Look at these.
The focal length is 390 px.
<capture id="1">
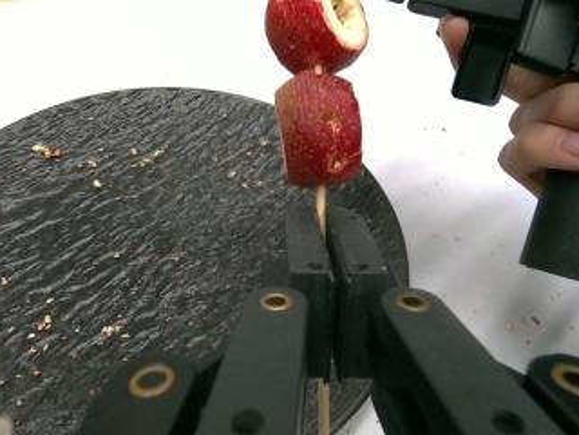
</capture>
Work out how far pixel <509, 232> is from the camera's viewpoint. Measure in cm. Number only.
23.2
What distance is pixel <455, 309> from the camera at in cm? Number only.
19.0
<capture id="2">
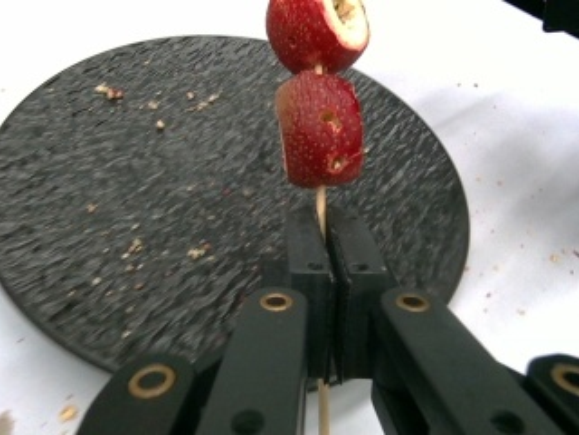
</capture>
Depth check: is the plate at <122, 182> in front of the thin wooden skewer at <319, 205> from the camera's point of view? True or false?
False.
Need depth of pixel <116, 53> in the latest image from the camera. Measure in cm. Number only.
21.0
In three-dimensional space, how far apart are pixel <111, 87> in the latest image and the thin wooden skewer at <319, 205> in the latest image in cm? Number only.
15.4
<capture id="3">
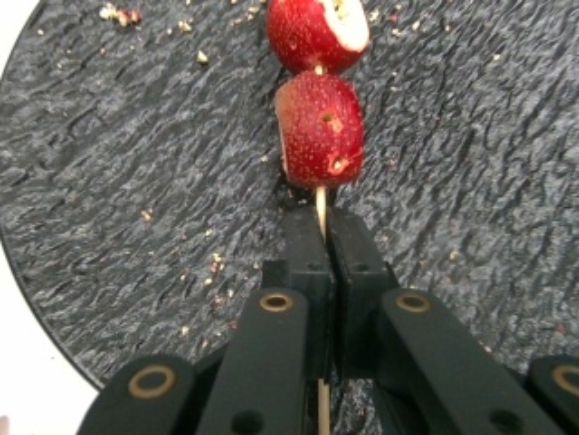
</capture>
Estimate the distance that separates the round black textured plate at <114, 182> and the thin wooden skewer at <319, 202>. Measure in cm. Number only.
6.4
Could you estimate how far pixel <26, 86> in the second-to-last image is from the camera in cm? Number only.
21.3
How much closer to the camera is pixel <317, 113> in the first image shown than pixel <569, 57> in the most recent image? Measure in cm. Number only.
5.1
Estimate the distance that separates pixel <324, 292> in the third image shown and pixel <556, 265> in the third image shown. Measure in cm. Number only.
8.3
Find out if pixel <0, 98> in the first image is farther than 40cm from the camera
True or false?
False.
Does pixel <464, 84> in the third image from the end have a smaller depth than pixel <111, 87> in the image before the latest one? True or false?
True.
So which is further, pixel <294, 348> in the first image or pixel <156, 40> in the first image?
pixel <156, 40> in the first image
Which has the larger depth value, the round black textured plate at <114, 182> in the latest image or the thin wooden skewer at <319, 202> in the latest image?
round black textured plate
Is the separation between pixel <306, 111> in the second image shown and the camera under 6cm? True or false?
False.
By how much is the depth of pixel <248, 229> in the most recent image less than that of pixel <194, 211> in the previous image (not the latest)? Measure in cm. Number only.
4.8
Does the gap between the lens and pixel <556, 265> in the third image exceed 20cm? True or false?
False.
